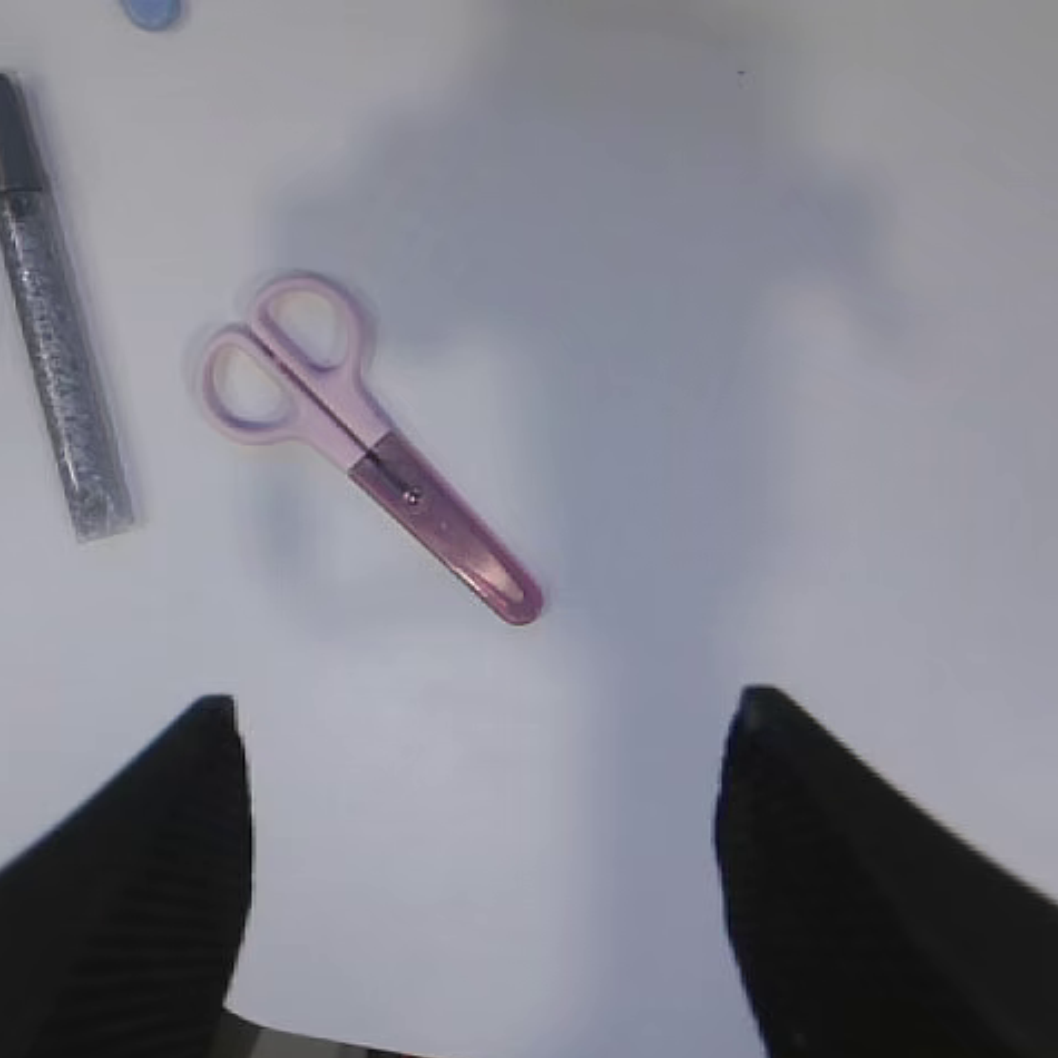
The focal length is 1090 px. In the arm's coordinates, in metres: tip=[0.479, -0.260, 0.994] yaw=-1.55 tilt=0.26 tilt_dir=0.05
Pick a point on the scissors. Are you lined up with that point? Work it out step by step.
Scissors: at (332, 413)
Going straight down, the gripper lands at: (474, 467)
Gap right in the image: about -0.041 m
Gap up in the image: about 0.016 m
Image right, in the arm's axes = (cos(yaw), sin(yaw)) = (cos(-1.55), sin(-1.55)) = (0.021, -1.000)
Image up, in the arm's axes = (-sin(yaw), cos(yaw)) = (1.000, 0.021)
Move = gap right * image right + gap up * image up = -0.041 * (0.021, -1.000) + 0.016 * (1.000, 0.021) = (0.015, 0.041) m
Goal = tip + move = (0.479, -0.260) + (0.015, 0.041) = (0.494, -0.219) m
Distance to move = sqrt(0.015^2 + 0.041^2) = 0.044 m
Lined up (within 0.02 m)? 0.044 >= 0.02, so no
